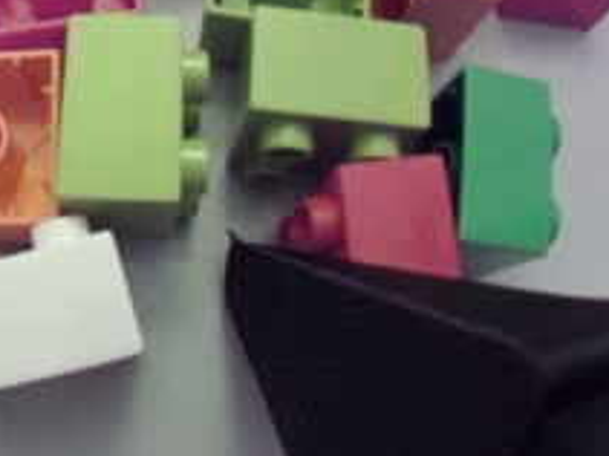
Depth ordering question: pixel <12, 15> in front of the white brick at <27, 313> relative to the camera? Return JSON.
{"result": false}

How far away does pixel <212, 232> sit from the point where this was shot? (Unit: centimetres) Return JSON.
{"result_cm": 12.8}

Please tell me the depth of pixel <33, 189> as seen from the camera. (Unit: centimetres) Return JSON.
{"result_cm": 10.6}

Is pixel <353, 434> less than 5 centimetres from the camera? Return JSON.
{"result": false}

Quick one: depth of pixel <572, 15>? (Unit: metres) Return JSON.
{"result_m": 0.154}

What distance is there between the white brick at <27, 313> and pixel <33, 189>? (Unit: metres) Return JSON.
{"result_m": 0.027}

